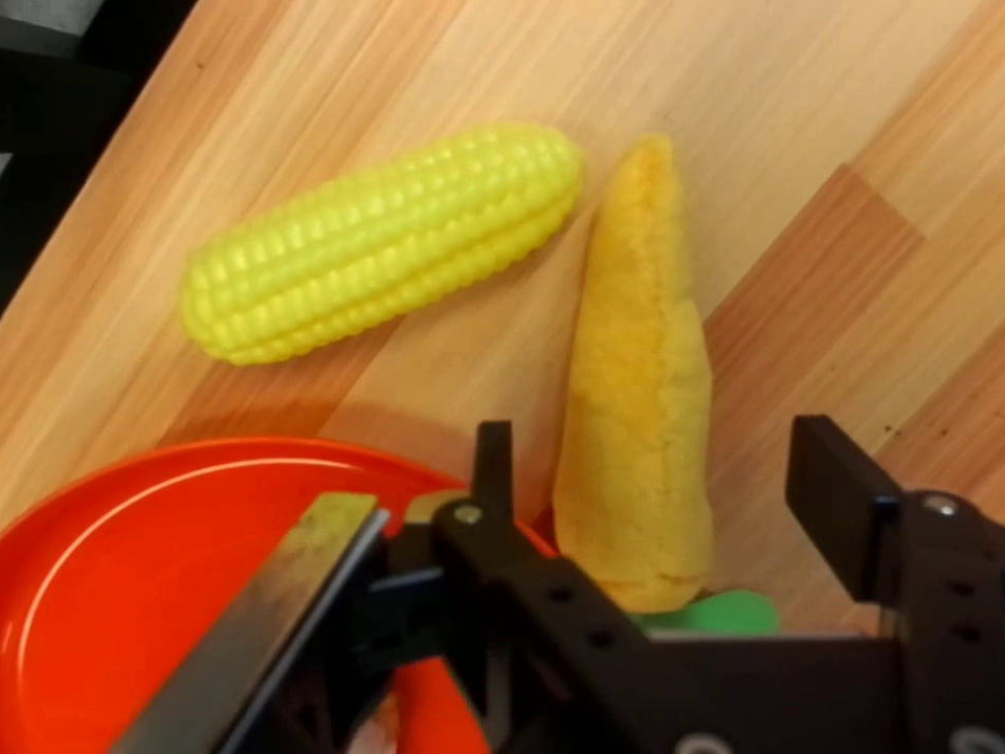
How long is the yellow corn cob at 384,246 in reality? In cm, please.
I'd say 9.0 centimetres.
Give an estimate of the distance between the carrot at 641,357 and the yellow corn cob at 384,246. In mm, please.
Just about 57 millimetres.
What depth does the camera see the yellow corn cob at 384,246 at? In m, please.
Approximately 0.153 metres.
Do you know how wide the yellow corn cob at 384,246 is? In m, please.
0.031 metres or so.
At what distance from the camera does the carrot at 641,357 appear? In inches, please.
Roughly 6.4 inches.
